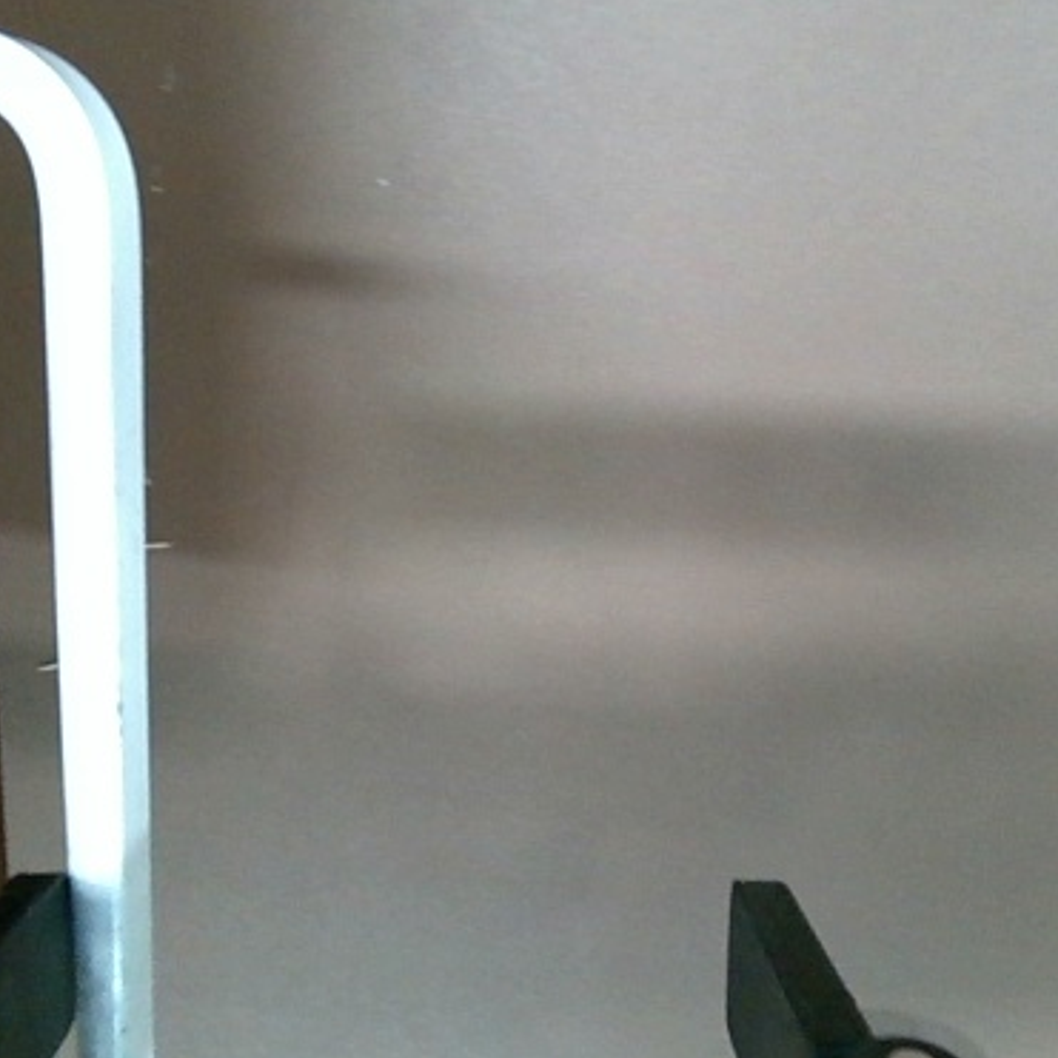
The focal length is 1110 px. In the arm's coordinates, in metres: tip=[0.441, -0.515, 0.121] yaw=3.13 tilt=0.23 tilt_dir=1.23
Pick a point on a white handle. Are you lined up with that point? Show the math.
White handle: pixel (58, 115)
Going straight down, the gripper lands at: (473, 576)
Offset right in the image ≈ -0.031 m
Offset up in the image ≈ 0.112 m
Image right, in the arm's axes = (cos(yaw), sin(yaw)) = (cos(3.13), sin(3.13)) = (-1.000, 0.012)
Image up, in the arm's axes = (-sin(yaw), cos(yaw)) = (-0.012, -1.000)
Move = offset right * image right + offset up * image up = -0.031 * (-1.000, 0.012) + 0.112 * (-0.012, -1.000) = (0.030, -0.112) m
New position = tip + move = (0.441, -0.515) + (0.030, -0.112) = (0.471, -0.627) m
Distance to move = sqrt(0.030^2 + (-0.112)^2) = 0.116 m
Lined up (within 0.02 m)? 0.116 >= 0.02, so no
